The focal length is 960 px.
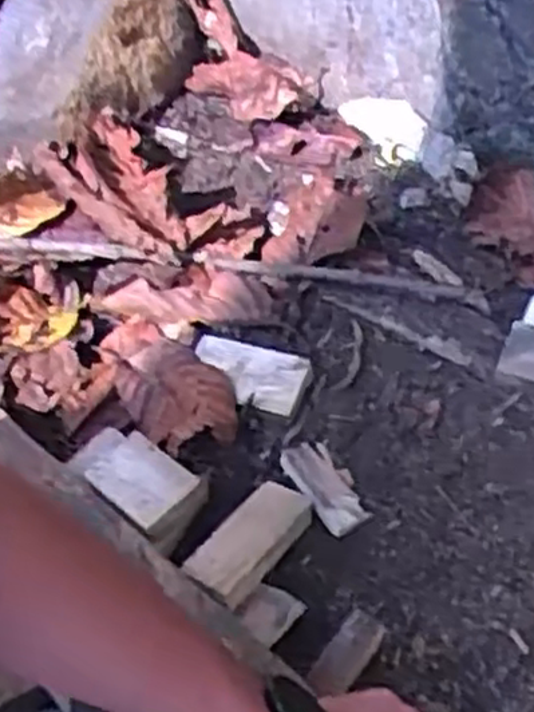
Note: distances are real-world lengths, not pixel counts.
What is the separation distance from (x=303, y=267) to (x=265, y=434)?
6.56 inches

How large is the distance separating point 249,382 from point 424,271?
20.3 cm

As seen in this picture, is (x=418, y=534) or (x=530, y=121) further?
(x=530, y=121)

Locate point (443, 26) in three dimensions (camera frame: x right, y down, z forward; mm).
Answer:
(160, -298, 874)

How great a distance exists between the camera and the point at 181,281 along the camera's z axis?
84.6 cm

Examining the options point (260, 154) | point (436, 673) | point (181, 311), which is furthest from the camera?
point (260, 154)

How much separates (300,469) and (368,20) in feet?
1.57

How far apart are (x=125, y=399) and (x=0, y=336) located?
0.393 ft

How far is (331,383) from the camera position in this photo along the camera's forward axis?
81.8cm

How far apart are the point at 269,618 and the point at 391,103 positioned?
0.56 m

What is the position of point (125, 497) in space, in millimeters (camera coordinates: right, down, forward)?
(-100, 100, 676)

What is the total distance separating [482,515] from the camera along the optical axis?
0.71 m

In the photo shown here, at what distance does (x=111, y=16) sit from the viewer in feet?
3.37

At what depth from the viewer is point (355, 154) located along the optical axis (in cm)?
95.3

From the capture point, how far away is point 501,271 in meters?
0.84

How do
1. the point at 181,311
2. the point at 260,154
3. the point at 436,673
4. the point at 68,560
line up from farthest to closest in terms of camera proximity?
1. the point at 260,154
2. the point at 181,311
3. the point at 436,673
4. the point at 68,560

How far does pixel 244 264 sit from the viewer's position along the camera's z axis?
0.86m

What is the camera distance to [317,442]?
74.7cm

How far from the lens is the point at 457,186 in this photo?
888 mm

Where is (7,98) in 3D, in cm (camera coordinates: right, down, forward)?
(-27.3, -27.0, 100.9)

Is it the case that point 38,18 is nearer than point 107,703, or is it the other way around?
point 107,703

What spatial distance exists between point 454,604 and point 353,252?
0.33 meters
